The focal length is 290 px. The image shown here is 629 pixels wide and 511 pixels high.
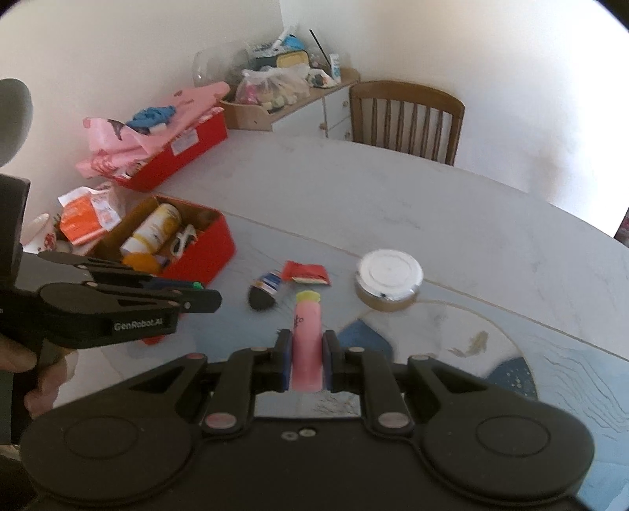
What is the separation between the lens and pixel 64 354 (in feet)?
0.460

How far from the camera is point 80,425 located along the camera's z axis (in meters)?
0.042

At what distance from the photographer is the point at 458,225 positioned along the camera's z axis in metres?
0.390

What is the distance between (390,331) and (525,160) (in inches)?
42.45

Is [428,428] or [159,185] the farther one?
[159,185]

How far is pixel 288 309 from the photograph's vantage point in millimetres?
327

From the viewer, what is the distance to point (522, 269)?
32.2cm

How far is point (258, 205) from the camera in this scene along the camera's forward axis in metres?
0.472

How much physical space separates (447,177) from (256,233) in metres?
0.353

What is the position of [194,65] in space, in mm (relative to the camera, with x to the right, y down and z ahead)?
(-342, -606, 670)

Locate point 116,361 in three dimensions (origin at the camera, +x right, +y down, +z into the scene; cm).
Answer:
(-24.1, 11.6, 29.4)

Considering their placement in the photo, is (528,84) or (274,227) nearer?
(274,227)

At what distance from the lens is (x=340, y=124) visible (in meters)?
1.030

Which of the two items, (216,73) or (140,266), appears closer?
(140,266)

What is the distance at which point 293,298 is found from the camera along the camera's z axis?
337 mm

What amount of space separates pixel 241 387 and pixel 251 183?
0.499m

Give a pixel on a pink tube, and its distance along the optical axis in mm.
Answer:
(307, 346), 133 mm

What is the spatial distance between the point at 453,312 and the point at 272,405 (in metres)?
0.216
